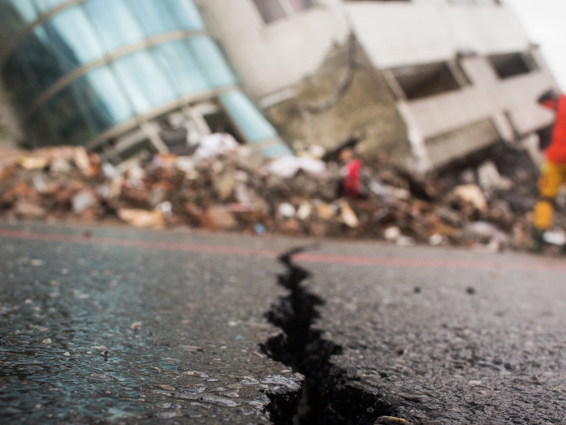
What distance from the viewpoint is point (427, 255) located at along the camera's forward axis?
3.39m

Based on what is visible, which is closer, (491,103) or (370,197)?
(370,197)

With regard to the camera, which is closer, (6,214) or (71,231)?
(71,231)

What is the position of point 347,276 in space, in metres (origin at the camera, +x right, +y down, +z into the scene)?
(0.29, 0.29, 1.98)

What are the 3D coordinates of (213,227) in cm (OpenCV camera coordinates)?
(-74, 16, 465)

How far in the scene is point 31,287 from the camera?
1182 millimetres

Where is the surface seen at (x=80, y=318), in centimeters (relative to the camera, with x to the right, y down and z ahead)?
(-44, 23, 94)

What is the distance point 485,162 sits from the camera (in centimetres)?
1276

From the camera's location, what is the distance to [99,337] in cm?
82

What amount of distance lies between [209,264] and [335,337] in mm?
1079

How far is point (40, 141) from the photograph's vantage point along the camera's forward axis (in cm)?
1057

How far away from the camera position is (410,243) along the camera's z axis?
4993 millimetres

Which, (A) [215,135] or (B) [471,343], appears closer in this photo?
(B) [471,343]

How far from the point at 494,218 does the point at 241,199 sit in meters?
3.87

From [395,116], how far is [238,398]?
31.8ft

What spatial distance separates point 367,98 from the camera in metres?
9.96

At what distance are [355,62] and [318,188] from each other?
548 cm

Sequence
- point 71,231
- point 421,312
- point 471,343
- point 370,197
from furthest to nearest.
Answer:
point 370,197 > point 71,231 > point 421,312 > point 471,343

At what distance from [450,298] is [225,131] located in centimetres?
842

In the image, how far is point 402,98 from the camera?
32.3ft

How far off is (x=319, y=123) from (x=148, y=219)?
248 inches

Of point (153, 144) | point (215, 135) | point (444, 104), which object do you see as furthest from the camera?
point (444, 104)

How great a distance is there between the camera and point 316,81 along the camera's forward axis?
10.2 metres
